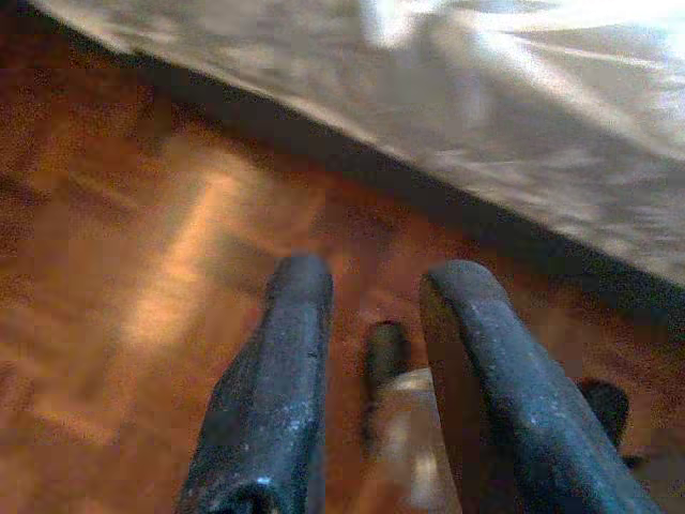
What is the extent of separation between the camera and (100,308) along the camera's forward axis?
0.66m

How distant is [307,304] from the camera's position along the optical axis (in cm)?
7.6

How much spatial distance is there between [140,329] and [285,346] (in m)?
0.67

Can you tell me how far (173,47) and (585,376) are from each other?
75.5 centimetres

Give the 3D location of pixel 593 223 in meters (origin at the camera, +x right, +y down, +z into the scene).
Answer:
(0.244, -0.033, 0.414)

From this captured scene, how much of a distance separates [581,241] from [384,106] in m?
0.26

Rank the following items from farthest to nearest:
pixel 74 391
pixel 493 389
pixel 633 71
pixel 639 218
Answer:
pixel 74 391, pixel 639 218, pixel 633 71, pixel 493 389

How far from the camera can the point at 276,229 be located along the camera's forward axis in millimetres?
679

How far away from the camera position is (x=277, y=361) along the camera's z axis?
0.06 meters

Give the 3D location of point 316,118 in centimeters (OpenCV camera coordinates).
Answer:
(-2.6, -14.3, 44.6)

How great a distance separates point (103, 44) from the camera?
487 millimetres

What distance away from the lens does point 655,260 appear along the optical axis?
431 mm

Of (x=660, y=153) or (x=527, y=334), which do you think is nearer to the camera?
(x=527, y=334)

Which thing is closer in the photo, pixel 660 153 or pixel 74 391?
pixel 660 153

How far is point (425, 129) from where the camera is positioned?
0.38 meters

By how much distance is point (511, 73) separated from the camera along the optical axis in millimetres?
292

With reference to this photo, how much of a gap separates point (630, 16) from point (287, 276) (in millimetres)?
308

